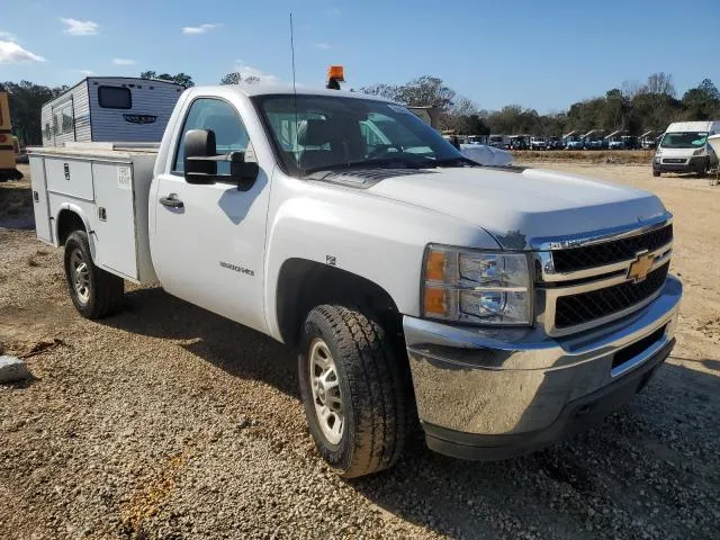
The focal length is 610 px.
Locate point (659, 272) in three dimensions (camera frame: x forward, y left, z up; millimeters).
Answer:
(3215, -1571, -15)

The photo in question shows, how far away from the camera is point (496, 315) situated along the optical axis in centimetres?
243

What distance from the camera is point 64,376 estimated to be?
4363mm

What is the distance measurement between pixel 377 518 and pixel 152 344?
288 centimetres

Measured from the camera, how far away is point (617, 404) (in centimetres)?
281

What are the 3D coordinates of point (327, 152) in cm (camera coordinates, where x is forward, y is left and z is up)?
(363, 19, 70)

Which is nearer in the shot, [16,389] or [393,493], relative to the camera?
[393,493]

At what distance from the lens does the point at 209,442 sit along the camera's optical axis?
3.44 m

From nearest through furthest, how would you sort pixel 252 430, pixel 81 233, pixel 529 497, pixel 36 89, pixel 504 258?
pixel 504 258
pixel 529 497
pixel 252 430
pixel 81 233
pixel 36 89

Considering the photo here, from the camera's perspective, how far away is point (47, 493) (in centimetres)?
297

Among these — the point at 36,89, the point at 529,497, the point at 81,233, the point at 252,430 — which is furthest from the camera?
the point at 36,89

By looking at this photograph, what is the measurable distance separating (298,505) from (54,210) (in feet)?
14.4

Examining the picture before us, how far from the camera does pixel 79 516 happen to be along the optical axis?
280 centimetres

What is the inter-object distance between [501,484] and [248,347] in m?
2.49

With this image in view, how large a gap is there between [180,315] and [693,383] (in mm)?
4336

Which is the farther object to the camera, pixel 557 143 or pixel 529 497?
pixel 557 143

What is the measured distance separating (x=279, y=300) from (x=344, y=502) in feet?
3.60

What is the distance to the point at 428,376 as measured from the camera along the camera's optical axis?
2527 millimetres

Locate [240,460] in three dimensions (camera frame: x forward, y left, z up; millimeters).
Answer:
(3256, 636, -1012)

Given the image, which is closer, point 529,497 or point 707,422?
point 529,497

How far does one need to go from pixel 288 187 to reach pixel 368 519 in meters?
1.70

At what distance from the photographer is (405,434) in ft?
9.34

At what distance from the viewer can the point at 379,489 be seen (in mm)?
3035
